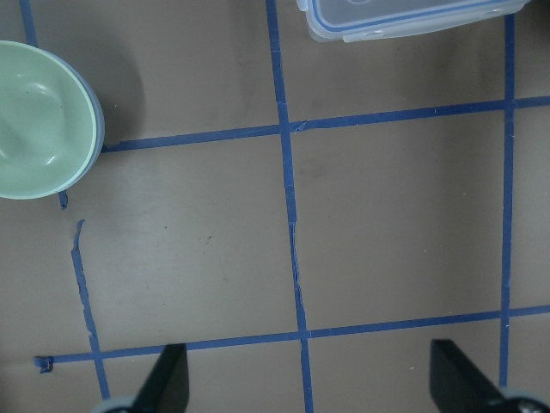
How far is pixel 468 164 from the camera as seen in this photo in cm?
43.0

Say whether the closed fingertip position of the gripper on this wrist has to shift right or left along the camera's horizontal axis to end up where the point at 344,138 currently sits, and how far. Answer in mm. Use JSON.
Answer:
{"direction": "right", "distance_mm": 60}

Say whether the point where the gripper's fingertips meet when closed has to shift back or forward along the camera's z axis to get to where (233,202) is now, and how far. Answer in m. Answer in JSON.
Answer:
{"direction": "forward", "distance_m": 0.279}

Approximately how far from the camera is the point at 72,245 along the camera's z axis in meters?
0.449

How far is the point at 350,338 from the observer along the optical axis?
474 mm

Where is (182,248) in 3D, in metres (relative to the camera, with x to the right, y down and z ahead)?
(-0.106, 0.047, 0.449)

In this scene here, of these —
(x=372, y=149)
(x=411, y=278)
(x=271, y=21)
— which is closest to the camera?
(x=271, y=21)

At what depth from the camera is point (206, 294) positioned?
1.513ft

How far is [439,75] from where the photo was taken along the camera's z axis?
0.412 m

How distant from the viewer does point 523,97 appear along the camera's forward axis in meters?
0.417

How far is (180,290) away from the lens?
460mm

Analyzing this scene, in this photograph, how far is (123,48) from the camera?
407mm

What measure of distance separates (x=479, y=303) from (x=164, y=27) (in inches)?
18.14

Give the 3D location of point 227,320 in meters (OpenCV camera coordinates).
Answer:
(-0.058, 0.133, 0.468)

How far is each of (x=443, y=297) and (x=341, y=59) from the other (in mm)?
290

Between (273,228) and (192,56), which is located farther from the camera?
(273,228)

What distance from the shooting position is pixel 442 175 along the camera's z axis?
17.00 inches

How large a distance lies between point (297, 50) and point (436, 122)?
0.538ft

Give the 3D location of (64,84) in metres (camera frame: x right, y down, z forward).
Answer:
(-0.207, -0.119, 0.389)

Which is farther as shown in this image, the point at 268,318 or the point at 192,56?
the point at 268,318

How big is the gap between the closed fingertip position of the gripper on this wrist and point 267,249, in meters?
0.291

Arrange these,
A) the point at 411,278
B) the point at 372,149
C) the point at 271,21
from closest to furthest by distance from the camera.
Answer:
the point at 271,21 < the point at 372,149 < the point at 411,278

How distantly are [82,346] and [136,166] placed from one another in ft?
0.747

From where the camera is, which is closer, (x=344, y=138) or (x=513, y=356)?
(x=344, y=138)

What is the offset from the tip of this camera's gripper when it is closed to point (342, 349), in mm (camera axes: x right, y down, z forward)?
(67, 113, 317)

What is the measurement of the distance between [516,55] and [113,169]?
439mm

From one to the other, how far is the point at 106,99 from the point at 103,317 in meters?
0.247
